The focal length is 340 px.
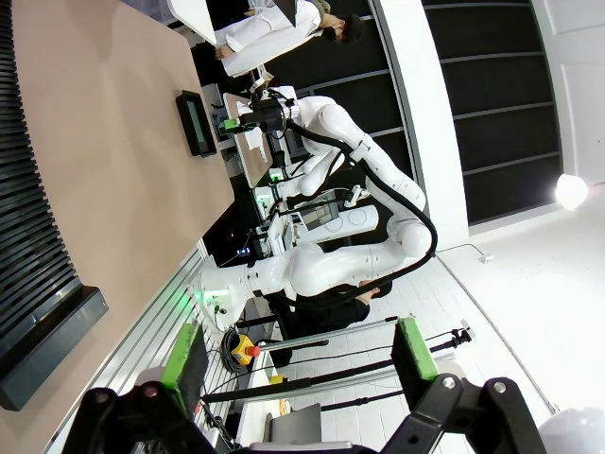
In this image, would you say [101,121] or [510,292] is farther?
[510,292]

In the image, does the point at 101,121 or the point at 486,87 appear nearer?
the point at 101,121

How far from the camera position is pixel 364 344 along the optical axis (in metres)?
3.65

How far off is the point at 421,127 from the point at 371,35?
4.806ft

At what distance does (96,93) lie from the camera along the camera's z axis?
1.502 feet

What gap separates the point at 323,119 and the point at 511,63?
4.95 m

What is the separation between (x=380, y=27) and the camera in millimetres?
4034

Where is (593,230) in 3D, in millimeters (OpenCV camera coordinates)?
(4393, -28, 3829)

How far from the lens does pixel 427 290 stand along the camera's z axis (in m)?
4.07

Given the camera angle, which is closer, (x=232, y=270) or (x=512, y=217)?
(x=232, y=270)

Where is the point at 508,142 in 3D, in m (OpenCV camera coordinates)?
(3.170, -1.380, 4.491)

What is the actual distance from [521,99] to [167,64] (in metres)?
5.33

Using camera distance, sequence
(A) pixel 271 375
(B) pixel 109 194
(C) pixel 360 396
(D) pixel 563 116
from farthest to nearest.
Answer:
1. (D) pixel 563 116
2. (C) pixel 360 396
3. (A) pixel 271 375
4. (B) pixel 109 194

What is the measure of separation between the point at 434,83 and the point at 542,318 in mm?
3230

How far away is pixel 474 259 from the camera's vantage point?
434.0 centimetres

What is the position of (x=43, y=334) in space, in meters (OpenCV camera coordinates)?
(-0.236, 0.093, 0.239)

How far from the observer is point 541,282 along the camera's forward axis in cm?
336.1

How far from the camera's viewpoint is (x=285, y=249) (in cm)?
253.2

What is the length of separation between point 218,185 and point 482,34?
492.7cm

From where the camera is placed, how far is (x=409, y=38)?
3.90 metres

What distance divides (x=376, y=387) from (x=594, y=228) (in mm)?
4168

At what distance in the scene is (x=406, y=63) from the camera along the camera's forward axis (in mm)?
4026

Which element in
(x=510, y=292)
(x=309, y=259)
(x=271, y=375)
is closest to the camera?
(x=309, y=259)
